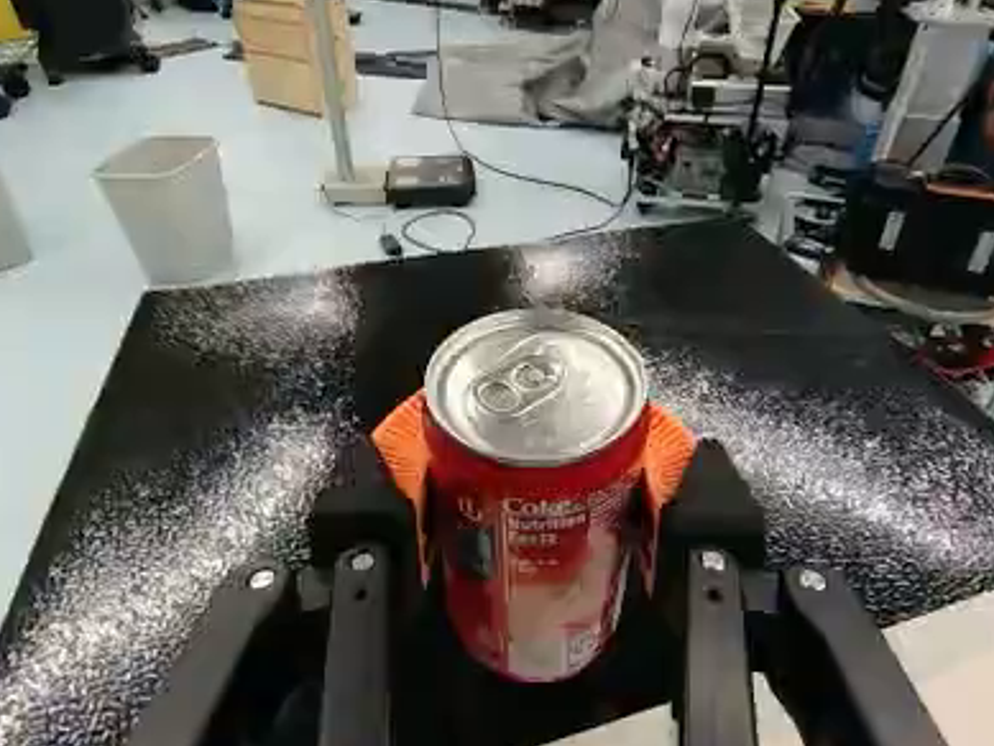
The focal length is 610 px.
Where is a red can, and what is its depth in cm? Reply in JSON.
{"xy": [532, 392], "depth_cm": 15.8}
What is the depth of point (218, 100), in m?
3.512
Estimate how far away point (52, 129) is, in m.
3.028
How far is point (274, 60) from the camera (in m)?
3.178
